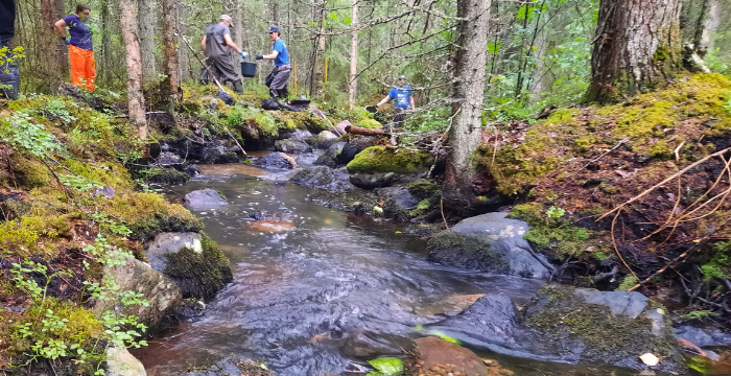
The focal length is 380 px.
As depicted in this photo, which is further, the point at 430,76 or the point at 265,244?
the point at 430,76

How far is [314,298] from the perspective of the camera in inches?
168

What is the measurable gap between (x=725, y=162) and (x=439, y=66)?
478 cm

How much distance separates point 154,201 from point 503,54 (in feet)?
36.3

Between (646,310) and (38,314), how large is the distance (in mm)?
4617

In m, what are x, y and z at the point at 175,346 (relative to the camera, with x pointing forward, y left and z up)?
(3.14, 1.58, -1.32)

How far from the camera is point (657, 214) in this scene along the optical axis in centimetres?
444

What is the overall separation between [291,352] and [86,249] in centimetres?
179

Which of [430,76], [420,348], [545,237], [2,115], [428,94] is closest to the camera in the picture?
[420,348]

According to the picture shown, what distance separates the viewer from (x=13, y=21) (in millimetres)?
5289

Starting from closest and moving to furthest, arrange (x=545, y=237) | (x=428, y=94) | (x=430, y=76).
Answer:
(x=545, y=237) < (x=430, y=76) < (x=428, y=94)

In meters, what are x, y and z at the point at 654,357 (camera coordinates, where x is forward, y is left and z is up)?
(3.11, -2.38, -1.40)

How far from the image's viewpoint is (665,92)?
18.2 ft

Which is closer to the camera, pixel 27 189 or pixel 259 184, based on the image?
pixel 27 189

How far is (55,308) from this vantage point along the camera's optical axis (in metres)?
2.30

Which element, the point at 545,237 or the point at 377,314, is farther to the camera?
the point at 545,237

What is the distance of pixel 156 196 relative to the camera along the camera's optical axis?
14.7 feet

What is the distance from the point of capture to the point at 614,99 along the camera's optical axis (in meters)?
6.06

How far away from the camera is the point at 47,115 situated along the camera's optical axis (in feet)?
19.2

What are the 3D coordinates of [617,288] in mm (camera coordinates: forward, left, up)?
(4289, -2876, -1149)

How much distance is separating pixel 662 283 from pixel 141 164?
8.40 meters

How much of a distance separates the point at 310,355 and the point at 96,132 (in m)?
5.54

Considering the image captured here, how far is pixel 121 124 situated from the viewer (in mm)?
7695
